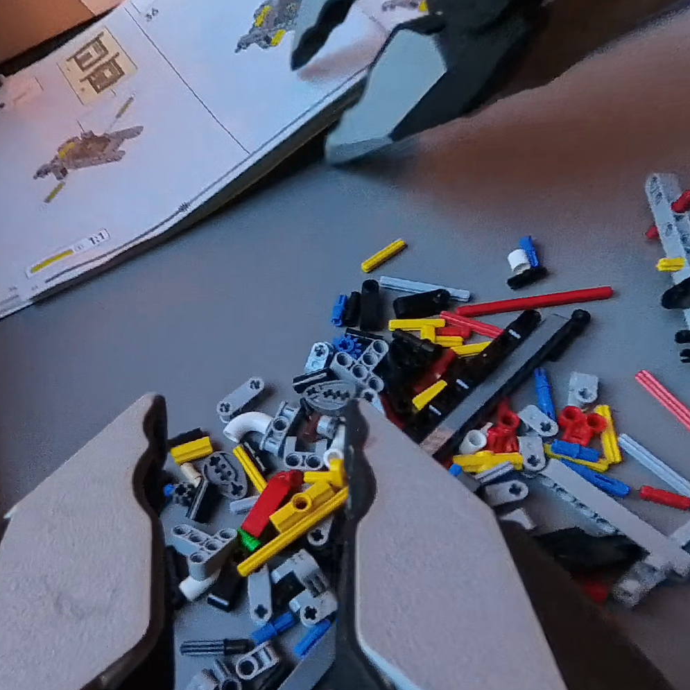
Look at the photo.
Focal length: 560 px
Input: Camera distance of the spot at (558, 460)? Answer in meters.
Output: 0.210 m.
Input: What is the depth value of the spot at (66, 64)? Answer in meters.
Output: 0.374 m.
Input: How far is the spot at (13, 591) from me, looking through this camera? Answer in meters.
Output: 0.067 m.
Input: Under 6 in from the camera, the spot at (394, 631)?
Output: Yes.
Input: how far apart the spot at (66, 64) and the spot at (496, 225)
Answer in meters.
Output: 0.288 m.
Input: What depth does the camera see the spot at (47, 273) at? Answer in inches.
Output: 10.8 in.
